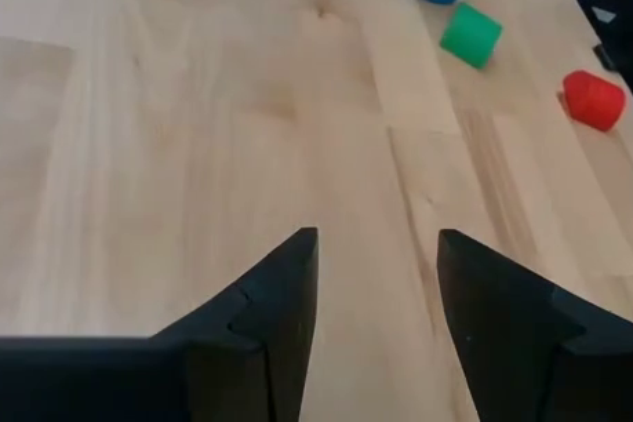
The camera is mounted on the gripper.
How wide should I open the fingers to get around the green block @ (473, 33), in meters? 0.031
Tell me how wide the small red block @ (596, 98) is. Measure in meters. 0.038
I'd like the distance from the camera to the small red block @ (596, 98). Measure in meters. 0.286
